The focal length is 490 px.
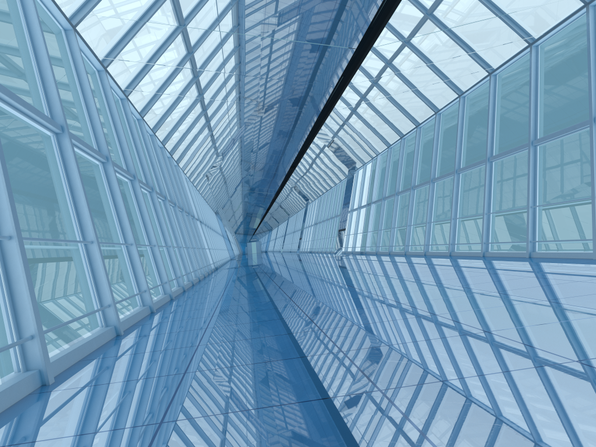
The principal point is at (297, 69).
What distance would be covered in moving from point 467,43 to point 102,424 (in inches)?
339

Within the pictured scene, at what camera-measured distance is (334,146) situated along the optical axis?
17304mm

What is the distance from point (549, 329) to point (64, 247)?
74.9ft

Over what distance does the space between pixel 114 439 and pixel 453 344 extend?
2044 mm

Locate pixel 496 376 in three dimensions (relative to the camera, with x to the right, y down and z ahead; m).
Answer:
(0.95, 1.46, 2.36)

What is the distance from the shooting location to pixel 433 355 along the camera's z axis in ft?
9.40

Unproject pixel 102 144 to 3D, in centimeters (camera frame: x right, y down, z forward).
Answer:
(-304, 115, 764)

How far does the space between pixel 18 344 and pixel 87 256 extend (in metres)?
2.26

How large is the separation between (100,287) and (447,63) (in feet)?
26.1

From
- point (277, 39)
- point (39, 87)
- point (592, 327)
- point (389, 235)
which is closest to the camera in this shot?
point (592, 327)

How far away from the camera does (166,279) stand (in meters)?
8.90

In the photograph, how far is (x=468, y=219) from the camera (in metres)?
32.0

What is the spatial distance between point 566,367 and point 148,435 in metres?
1.95

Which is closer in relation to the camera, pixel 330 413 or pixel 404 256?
pixel 330 413

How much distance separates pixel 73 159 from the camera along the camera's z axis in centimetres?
557

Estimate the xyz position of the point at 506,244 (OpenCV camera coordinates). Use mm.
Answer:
(13577, 11406, 32154)

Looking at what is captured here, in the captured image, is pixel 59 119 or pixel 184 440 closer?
pixel 184 440

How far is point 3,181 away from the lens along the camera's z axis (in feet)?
11.6

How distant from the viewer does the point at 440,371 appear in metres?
2.53

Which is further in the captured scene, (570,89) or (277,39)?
(570,89)

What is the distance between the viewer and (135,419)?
2280mm

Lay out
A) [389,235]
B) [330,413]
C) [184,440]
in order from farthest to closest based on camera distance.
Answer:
[389,235]
[330,413]
[184,440]

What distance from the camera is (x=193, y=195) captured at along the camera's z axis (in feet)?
76.6
